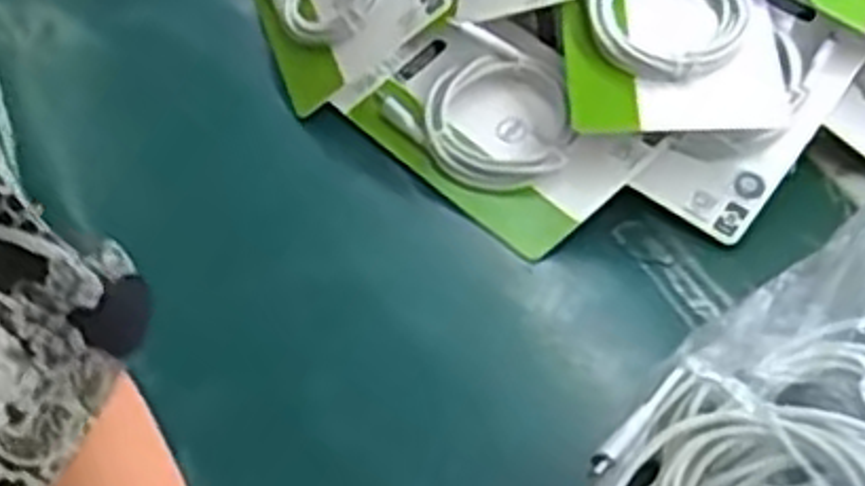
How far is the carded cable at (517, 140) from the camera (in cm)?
60.4
